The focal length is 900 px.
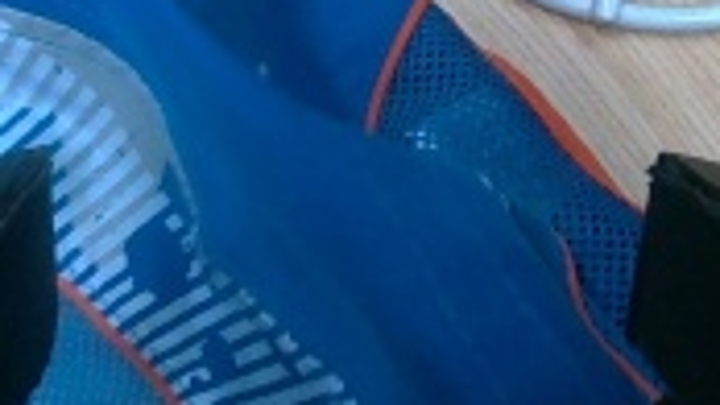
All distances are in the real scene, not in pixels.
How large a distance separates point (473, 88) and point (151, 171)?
0.186ft

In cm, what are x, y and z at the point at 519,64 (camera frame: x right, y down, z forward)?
(3.4, -3.1, 20.3)

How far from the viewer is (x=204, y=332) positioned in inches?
5.68

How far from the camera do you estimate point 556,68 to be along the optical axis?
20.3cm

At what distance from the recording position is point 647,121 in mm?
204

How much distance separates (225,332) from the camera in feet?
0.47

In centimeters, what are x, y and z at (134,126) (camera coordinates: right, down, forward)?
(-3.5, -1.2, 13.7)

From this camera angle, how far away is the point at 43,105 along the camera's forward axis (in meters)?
0.14

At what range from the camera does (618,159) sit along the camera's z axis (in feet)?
0.66

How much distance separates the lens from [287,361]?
0.13m

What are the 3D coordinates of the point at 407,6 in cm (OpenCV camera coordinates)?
(0.8, -3.5, 15.9)

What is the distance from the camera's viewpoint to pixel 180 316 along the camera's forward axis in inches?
5.72

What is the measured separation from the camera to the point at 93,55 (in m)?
0.13
